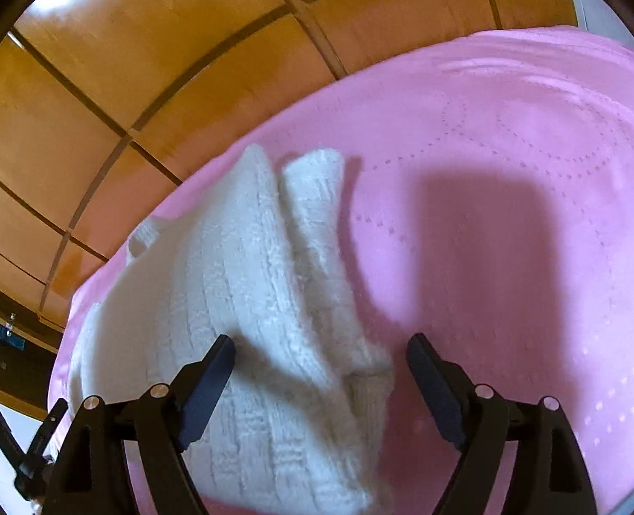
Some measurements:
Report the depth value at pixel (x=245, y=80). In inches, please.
13.6
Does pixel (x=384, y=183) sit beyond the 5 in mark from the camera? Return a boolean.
True
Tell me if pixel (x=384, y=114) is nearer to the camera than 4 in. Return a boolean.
False
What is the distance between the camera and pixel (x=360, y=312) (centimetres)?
12.6
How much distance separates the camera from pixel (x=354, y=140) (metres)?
0.218
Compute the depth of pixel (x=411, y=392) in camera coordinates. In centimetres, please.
9.4
